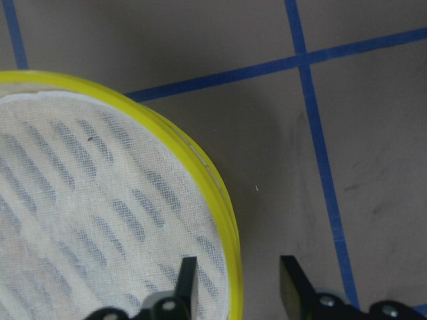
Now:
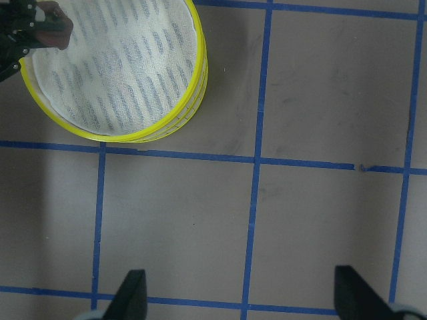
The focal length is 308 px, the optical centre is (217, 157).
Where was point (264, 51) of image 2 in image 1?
[316, 136]
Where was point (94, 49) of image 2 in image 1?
[9, 268]
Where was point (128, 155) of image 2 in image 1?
out of view
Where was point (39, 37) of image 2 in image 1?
moved
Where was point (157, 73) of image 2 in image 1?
[147, 274]
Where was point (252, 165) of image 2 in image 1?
out of view
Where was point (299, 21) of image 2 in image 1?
[361, 69]
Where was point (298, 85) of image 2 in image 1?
[391, 176]
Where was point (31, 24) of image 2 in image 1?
moved
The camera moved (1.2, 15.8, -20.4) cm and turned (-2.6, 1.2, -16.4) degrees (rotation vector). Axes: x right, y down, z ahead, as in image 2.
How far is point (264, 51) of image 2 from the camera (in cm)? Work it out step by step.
Match in image 1: (316, 136)
Lens distortion: small
Without the rotation = (316, 136) rotated by (2.6, -1.2, 16.4) degrees = (313, 150)
Shift in y = 150 − 51 = 99 px
Pixels from centre = 150 − 157 = -7 px
Depth = (focal length × move down − pixels from centre × move ahead) ÷ shift = (308 × 15.8 − (-7) × (-20.4)) ÷ 99 = (4866.4 − 142.8) ÷ 99 = 4723.6 ÷ 99 = 47.7 cm
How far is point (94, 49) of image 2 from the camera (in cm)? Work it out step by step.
Match in image 1: (9, 268)
Lens distortion: small
Without the rotation = (9, 268) rotated by (2.6, -1.2, 16.4) degrees = (-19, 190)
Shift in y = 190 − 49 = 141 px
Pixels from centre = 190 − 157 = 33 px
Depth = (focal length × move down − pixels from centre × move ahead) ÷ shift = (308 × 15.8 − 33 × (-20.4)) ÷ 141 = (4866.4 − (-673.2)) ÷ 141 = 5539.6 ÷ 141 = 39.3 cm
